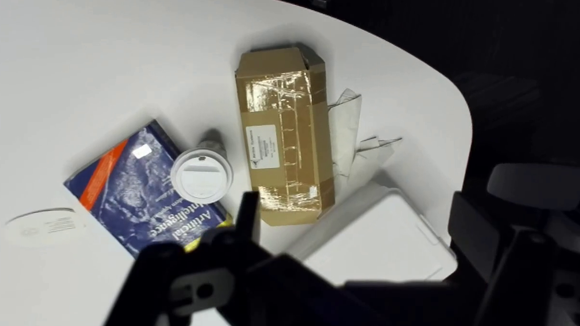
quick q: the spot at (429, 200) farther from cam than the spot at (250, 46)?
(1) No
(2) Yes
(2)
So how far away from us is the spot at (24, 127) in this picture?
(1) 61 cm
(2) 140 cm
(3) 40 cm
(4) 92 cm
(1)
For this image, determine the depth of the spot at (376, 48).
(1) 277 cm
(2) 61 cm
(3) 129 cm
(2)
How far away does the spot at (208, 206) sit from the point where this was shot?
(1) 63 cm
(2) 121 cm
(1)
